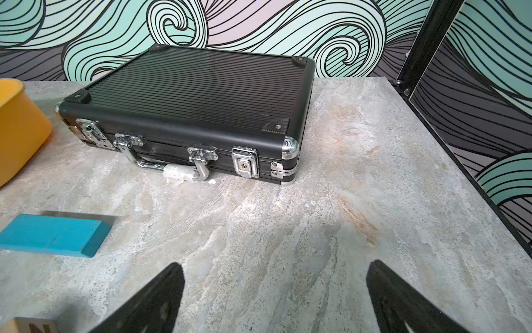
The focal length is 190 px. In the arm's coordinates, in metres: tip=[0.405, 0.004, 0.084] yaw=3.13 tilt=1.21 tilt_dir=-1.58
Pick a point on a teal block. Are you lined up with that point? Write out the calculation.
Teal block: at (50, 235)
Where the gripper would land if it went straight down: (267, 302)
Error right in the picture ≈ -0.201 m
Error up in the picture ≈ 0.043 m
Picture right, in the arm's axes = (cos(yaw), sin(yaw)) = (cos(3.13), sin(3.13)) = (-1.000, 0.012)
Picture up, in the arm's axes = (-sin(yaw), cos(yaw)) = (-0.012, -1.000)
Move = error right * picture right + error up * picture up = -0.201 * (-1.000, 0.012) + 0.043 * (-0.012, -1.000) = (0.200, -0.045) m
Target = tip + move = (0.405, 0.004) + (0.200, -0.045) = (0.605, -0.041) m
Length of the move = sqrt(0.200^2 + (-0.045)^2) = 0.205 m
Lined up (within 0.02 m)? 0.205 >= 0.02, so no
